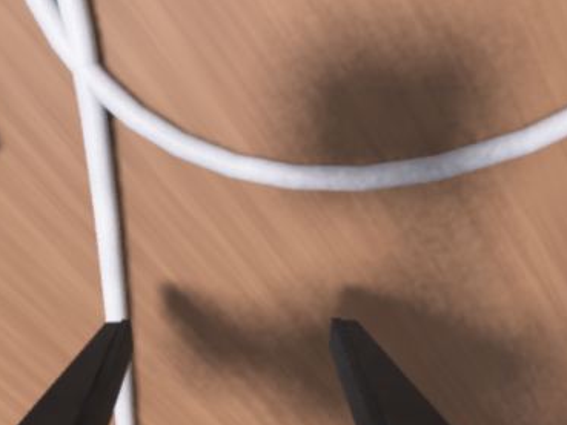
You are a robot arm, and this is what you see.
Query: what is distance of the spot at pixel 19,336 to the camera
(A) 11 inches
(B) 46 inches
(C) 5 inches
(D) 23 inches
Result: C
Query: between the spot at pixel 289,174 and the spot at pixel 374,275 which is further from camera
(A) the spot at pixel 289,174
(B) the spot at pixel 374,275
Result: B
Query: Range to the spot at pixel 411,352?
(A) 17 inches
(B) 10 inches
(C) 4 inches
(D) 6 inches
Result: D
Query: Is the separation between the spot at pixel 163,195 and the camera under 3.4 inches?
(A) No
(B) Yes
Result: A
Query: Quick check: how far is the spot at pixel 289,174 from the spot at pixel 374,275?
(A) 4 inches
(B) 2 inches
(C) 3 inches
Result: B
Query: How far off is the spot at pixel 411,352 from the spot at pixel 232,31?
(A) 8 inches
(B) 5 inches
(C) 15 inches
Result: B
